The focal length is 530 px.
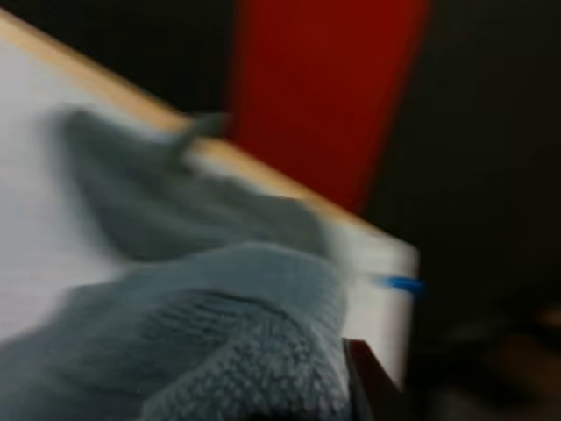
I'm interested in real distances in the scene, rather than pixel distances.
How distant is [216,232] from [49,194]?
162 millimetres

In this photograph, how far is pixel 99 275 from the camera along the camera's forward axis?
1.616 ft

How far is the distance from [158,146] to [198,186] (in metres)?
0.064

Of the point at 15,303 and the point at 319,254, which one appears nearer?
the point at 15,303

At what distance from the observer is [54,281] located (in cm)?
47.0

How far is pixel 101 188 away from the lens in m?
0.521

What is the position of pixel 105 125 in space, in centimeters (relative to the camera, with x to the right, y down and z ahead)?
(-19.0, -9.8, 56.4)

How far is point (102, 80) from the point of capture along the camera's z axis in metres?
0.616

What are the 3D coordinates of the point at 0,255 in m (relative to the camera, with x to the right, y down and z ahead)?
(-0.244, 0.032, 0.459)

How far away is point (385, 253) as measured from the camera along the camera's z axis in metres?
0.693

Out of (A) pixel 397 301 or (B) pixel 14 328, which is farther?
(A) pixel 397 301

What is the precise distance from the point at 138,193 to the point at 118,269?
7.7 centimetres

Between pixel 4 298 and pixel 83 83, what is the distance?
269mm

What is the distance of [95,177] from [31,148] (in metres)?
0.071

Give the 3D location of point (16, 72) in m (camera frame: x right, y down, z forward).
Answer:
(-0.288, -0.156, 0.573)

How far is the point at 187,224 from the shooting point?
0.516 metres

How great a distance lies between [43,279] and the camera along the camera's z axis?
0.466m

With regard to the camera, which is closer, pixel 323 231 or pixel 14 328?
pixel 14 328

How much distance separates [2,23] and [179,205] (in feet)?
1.003

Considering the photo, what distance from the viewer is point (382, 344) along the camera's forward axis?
2.009ft

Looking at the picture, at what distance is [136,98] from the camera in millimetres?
621
